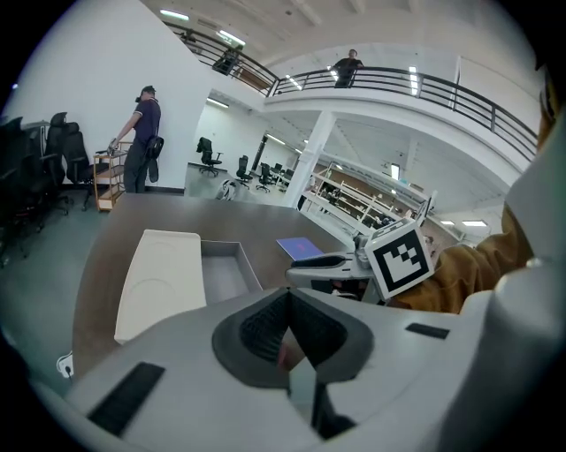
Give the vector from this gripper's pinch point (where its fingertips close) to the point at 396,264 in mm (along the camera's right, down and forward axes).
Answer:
(108, -11, 2)

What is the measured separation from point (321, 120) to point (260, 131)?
385.1 cm

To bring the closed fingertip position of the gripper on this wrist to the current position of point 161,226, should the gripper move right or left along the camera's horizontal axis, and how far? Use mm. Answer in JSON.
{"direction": "left", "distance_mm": 427}

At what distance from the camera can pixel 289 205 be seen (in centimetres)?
280.6

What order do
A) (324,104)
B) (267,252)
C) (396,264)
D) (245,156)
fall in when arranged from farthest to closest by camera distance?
(245,156) > (324,104) > (267,252) > (396,264)

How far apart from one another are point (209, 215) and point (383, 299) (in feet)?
2.045

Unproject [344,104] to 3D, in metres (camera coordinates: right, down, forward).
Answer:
(1.123, -2.253, 1.901)

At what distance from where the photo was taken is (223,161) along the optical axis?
480.8 cm

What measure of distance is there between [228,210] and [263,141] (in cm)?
597.3

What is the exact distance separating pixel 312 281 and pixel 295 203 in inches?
108.61

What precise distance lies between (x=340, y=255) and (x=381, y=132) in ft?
12.103

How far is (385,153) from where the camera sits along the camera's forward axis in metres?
3.062

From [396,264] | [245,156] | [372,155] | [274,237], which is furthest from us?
[245,156]

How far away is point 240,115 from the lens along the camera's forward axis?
13.503 feet

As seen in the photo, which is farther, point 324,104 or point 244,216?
point 324,104

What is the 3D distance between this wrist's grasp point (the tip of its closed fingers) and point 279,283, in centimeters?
30.1

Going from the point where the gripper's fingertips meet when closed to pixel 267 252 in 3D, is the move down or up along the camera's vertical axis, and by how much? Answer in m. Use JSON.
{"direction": "down", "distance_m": 0.056}

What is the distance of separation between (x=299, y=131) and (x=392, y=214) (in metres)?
5.011

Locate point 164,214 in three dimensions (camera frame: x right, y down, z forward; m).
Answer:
(-0.463, -0.032, 0.408)

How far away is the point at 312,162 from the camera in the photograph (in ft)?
8.272

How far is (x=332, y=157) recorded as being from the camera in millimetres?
2429

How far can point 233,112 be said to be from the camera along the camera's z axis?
12.833 feet

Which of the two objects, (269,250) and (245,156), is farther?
(245,156)

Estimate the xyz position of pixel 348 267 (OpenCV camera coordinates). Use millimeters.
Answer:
(82, 58, 158)

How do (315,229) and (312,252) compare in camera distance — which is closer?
(312,252)

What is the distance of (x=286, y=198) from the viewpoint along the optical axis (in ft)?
9.292

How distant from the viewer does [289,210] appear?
1070 mm
